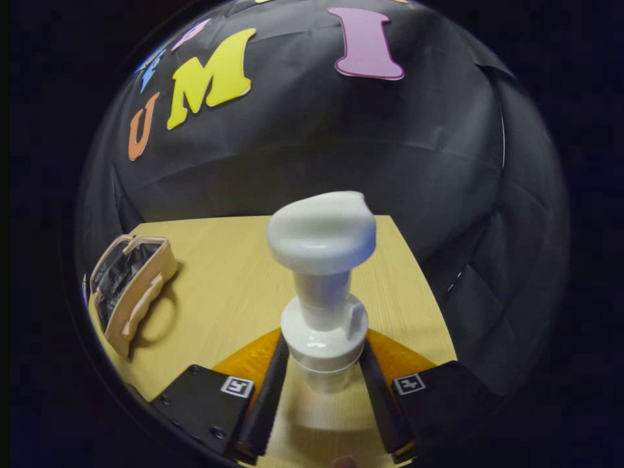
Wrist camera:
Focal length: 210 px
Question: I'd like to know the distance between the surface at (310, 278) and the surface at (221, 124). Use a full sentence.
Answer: The direct distance between the surface at (310, 278) and the surface at (221, 124) works out to 0.637 m.

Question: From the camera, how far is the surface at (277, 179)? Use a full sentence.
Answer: Relative to the camera, the surface at (277, 179) sits at a depth of 0.595 m.

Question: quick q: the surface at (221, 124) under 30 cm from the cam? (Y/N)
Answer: N.

